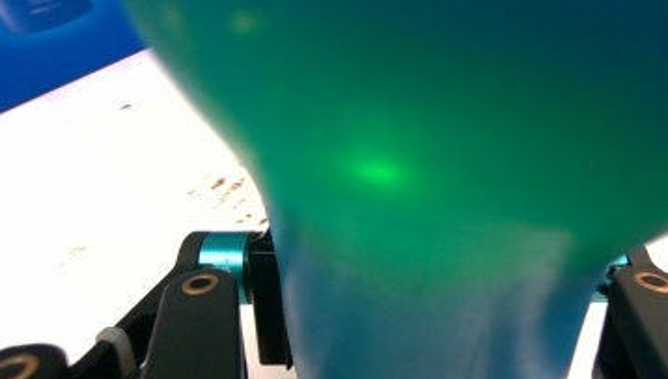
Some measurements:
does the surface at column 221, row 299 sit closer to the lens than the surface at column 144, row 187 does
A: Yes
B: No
A: Yes
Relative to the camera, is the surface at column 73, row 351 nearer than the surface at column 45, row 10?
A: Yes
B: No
A: Yes
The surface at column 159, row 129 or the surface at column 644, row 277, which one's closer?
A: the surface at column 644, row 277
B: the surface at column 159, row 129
A: the surface at column 644, row 277
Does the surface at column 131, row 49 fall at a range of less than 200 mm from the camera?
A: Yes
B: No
B: No
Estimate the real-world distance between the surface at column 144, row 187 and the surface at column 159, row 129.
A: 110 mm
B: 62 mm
B: 62 mm
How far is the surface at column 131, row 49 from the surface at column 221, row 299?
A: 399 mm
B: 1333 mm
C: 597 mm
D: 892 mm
A: 399 mm
